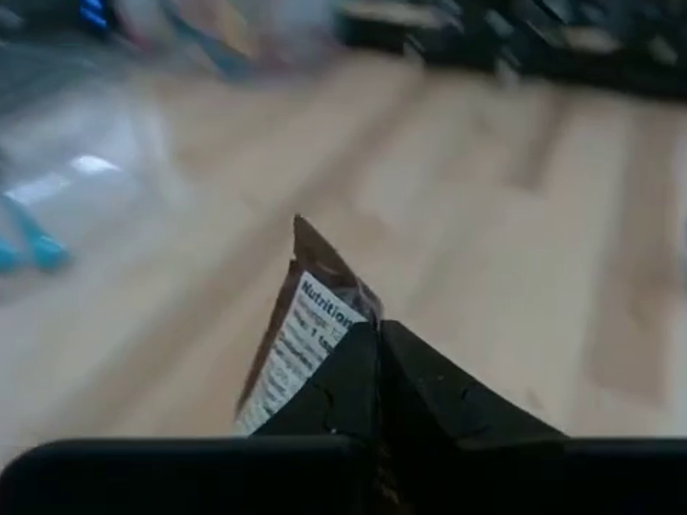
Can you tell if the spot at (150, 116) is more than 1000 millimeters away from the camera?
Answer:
Nope.
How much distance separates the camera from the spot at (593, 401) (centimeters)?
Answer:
Close to 22.4 centimeters.
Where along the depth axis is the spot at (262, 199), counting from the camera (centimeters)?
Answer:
Roughly 34.8 centimeters.
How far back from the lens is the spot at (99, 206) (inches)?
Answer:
About 13.5 inches from the camera.
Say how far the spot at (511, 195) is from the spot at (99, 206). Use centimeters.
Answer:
Roughly 30.9 centimeters.
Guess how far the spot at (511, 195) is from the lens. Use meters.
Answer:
I'd say 0.350 meters.
